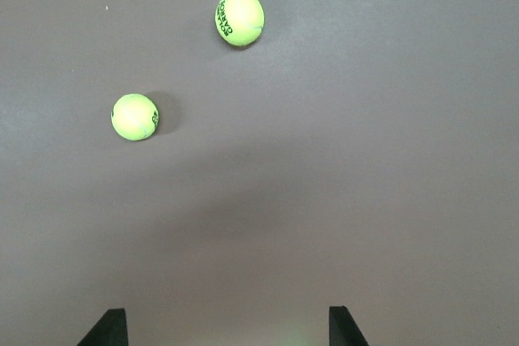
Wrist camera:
Measured from the fingertips, the tennis ball located at (240, 14) is 405 mm away.
